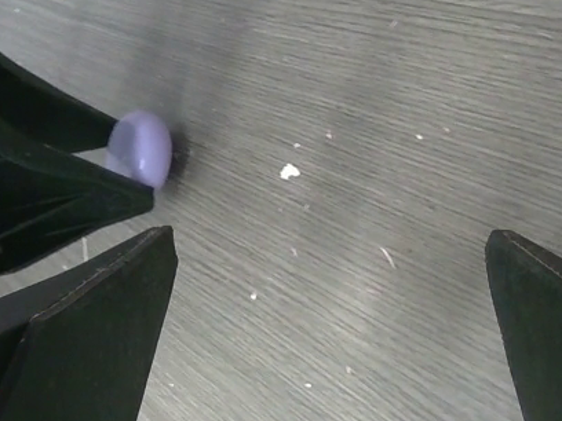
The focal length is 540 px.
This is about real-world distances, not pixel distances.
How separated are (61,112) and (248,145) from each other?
9.7 cm

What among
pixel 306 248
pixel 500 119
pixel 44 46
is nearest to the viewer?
pixel 500 119

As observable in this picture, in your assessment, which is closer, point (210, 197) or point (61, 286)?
point (61, 286)

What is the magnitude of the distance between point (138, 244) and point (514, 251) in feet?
0.30

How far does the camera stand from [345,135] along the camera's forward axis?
23.5 centimetres

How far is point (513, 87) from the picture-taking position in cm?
18.8

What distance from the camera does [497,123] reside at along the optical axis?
192 millimetres

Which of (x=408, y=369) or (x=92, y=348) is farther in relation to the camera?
(x=408, y=369)

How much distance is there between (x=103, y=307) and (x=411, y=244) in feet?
0.44

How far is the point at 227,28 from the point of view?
0.28 meters

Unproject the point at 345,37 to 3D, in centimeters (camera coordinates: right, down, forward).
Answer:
(2.9, -7.8, 23.7)

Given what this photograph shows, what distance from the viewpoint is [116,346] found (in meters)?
0.12

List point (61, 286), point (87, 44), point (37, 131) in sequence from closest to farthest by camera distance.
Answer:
point (61, 286), point (37, 131), point (87, 44)

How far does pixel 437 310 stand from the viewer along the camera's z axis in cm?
20.6

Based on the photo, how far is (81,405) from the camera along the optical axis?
4.11 inches

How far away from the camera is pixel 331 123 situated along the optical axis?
0.24m

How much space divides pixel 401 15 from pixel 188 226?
0.16 m

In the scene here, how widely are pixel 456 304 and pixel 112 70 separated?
26.1 centimetres

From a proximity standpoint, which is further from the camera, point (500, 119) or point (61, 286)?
point (500, 119)

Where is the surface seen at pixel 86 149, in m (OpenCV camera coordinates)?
(-0.106, -0.034, 0.306)

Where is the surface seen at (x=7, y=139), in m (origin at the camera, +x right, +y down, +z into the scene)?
(-0.102, -0.027, 0.213)

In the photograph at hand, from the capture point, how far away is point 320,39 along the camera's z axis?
0.25 meters

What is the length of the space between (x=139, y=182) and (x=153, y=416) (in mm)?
131
